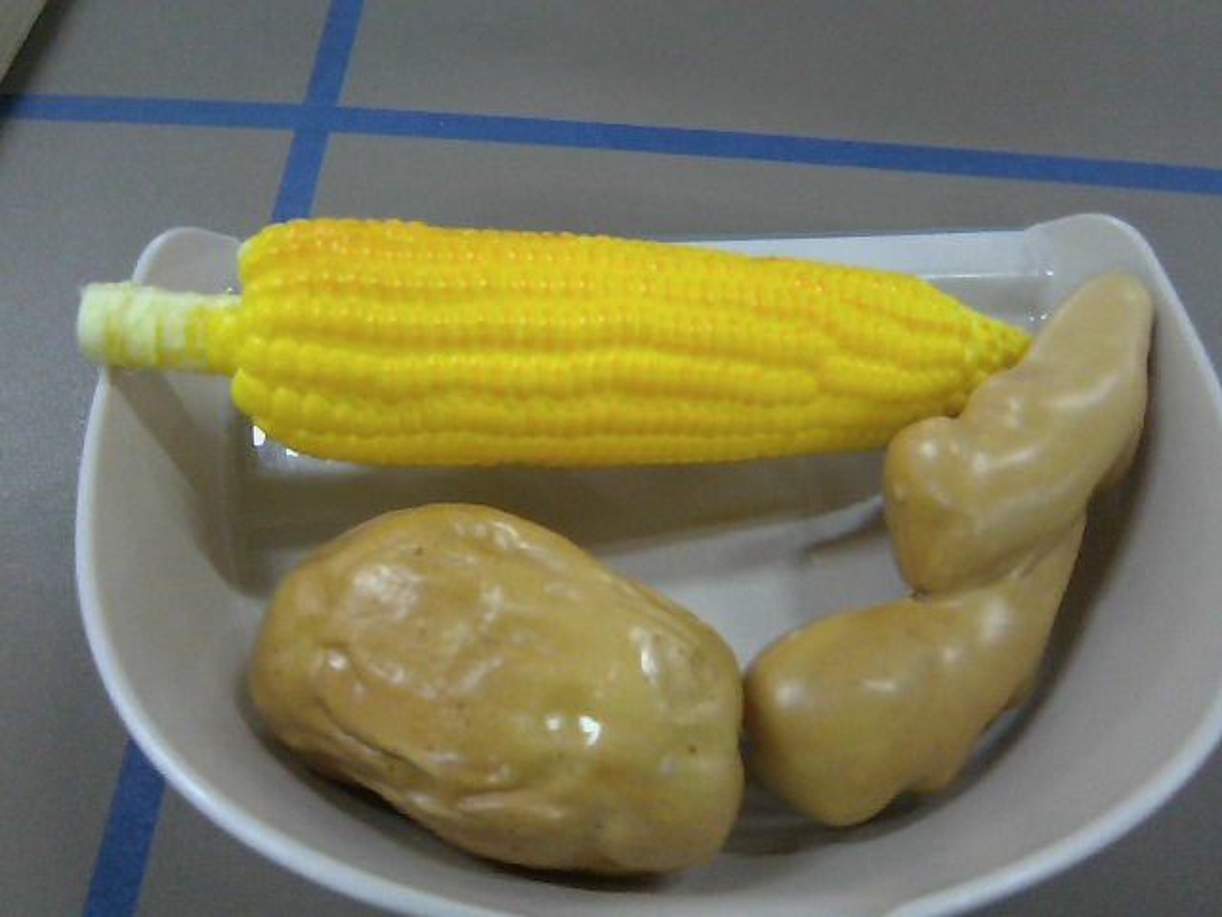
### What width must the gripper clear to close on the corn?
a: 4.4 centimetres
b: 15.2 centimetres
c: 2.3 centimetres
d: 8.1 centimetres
a

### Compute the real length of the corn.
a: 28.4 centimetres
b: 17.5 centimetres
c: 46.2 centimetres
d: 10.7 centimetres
b

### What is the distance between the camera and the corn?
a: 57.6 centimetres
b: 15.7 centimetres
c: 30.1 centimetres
b

